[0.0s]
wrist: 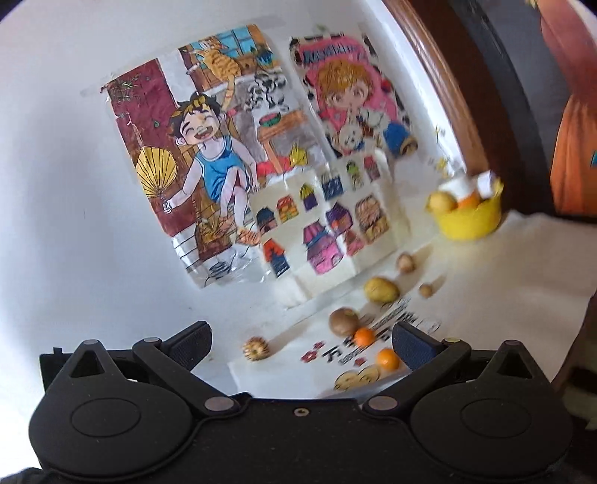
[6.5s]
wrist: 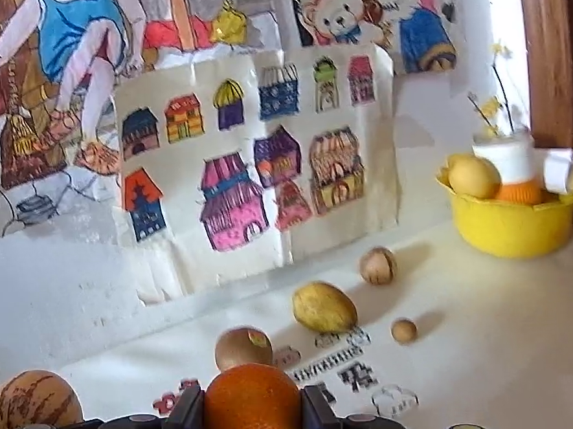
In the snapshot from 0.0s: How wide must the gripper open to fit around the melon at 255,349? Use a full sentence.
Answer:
The width of the melon at 255,349 is 52 millimeters.
